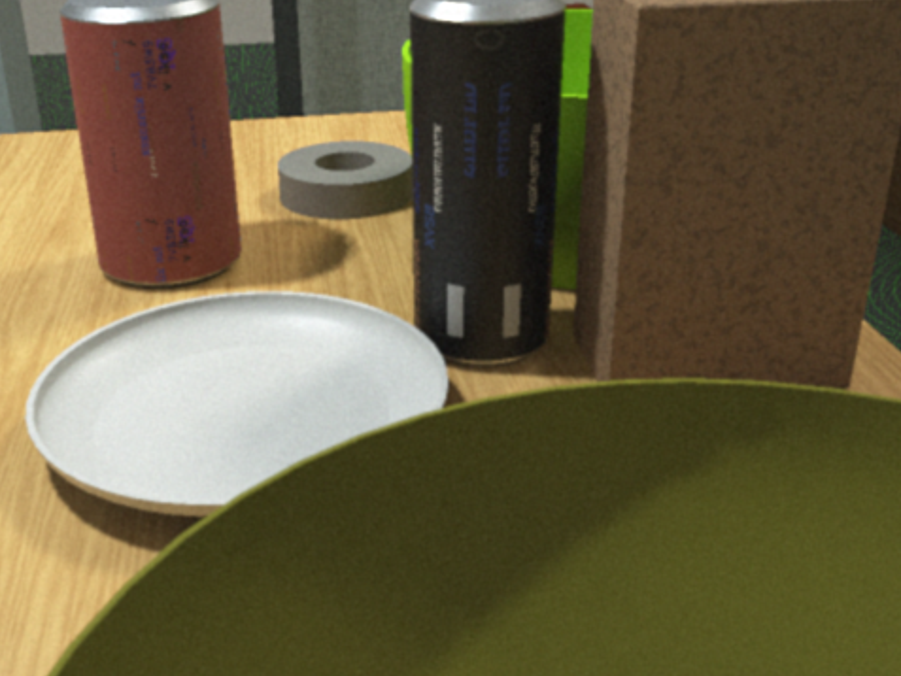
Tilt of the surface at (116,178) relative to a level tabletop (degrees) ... 90
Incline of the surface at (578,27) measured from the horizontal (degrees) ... 89
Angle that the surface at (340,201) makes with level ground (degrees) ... 90
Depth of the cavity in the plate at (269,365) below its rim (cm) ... 1.4
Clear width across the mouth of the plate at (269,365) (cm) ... 13.8
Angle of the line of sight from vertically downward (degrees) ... 62
